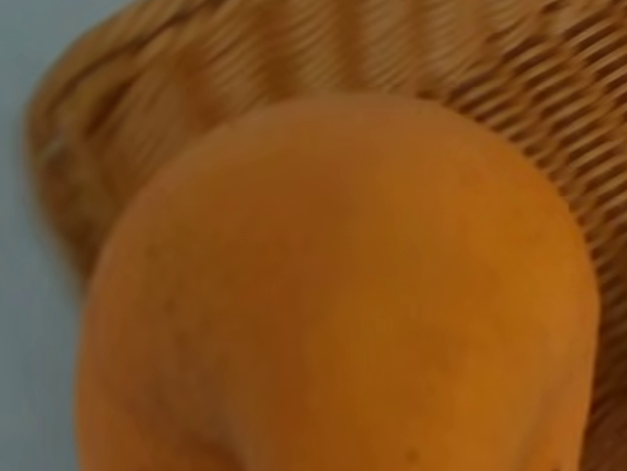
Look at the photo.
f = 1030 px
[INFO] farther of the spot at pixel (405, 4) and the spot at pixel (472, 461): The spot at pixel (405, 4)
[INFO] point-to-point distance the spot at pixel (405, 4)–the spot at pixel (513, 2): 4.8 centimeters
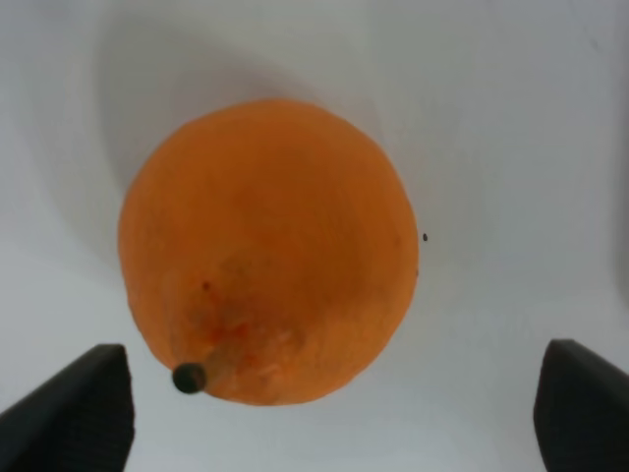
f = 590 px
[INFO] point-to-point distance the spot at pixel (43, 66)–the spot at pixel (538, 228): 16.6 centimeters
